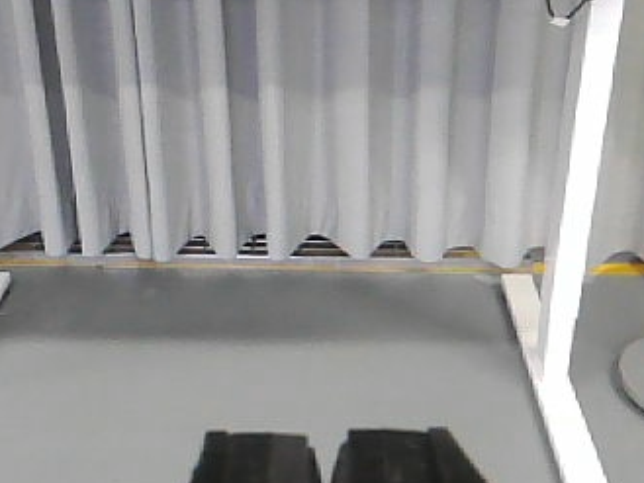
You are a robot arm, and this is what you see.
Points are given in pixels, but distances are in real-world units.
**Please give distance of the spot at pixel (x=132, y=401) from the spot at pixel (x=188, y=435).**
The 3D distance between the spot at pixel (x=132, y=401) and the spot at pixel (x=188, y=435) comes to 0.5 ft.

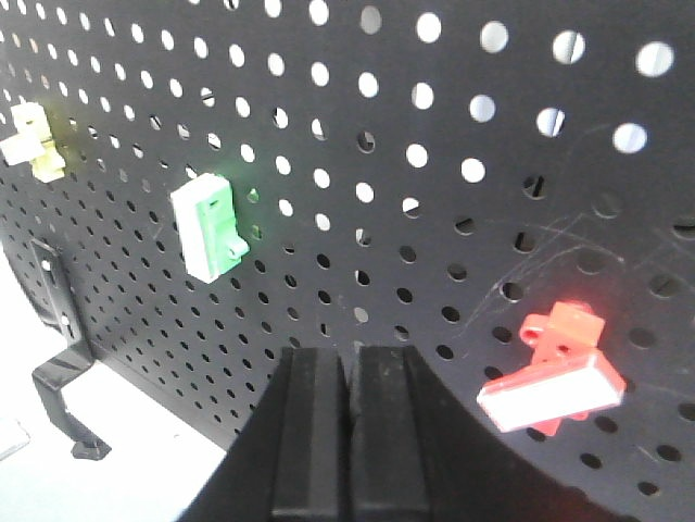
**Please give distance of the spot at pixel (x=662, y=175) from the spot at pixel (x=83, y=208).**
The 3D distance between the spot at pixel (x=662, y=175) and the spot at pixel (x=83, y=208) comes to 0.9 ft.

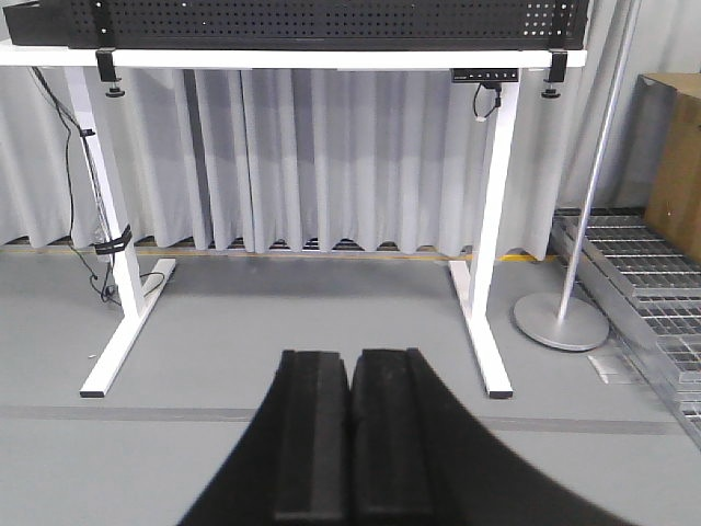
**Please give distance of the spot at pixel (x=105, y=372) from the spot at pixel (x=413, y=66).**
The 3D distance between the spot at pixel (x=105, y=372) and the spot at pixel (x=413, y=66) comes to 3.7 ft.

